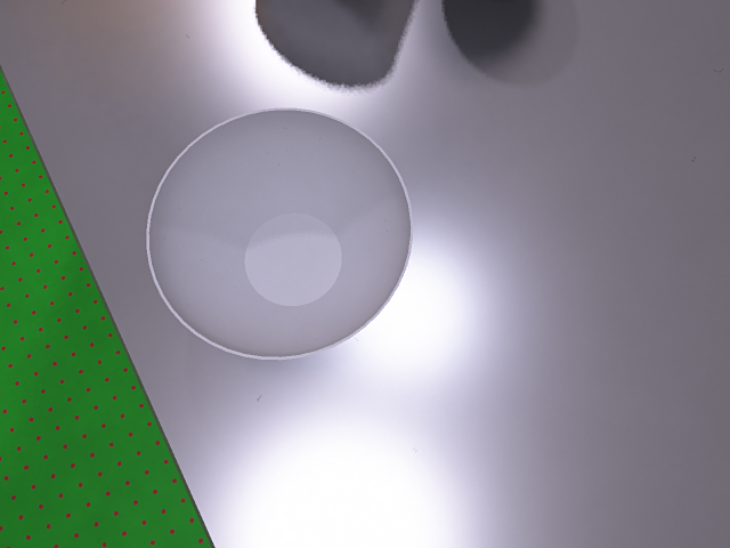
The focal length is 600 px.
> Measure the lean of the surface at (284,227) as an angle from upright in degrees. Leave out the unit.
90
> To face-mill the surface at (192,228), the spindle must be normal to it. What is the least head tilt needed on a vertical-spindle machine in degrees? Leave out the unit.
55
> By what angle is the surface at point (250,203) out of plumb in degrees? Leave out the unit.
44
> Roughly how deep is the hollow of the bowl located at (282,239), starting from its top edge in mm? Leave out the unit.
42
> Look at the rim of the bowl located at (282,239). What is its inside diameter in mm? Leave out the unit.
100
